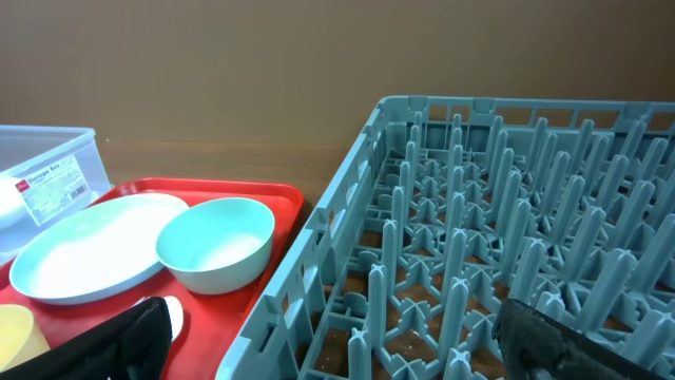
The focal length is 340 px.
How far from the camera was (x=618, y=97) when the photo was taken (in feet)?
1.725

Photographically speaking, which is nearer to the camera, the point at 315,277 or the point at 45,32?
the point at 315,277

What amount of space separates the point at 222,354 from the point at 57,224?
30.2cm

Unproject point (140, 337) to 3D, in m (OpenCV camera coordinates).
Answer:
(-0.046, 0.035, 0.080)

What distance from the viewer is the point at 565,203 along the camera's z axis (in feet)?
1.063

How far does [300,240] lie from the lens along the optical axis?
0.810 feet

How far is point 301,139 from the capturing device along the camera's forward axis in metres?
0.652

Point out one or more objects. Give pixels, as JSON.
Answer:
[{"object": "clear tub", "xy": [43, 148]}]

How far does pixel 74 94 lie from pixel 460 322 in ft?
2.674

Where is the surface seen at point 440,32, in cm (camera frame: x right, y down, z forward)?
(16.3, -24.1, 52.2)

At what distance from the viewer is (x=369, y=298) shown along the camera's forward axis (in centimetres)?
24.1

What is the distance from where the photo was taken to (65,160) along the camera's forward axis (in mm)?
433

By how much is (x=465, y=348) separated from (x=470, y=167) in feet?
0.912

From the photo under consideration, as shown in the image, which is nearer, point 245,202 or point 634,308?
point 634,308

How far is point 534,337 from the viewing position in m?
0.078

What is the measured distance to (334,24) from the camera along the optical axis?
21.33 inches

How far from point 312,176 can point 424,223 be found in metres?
0.203

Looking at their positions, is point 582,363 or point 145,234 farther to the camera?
point 145,234
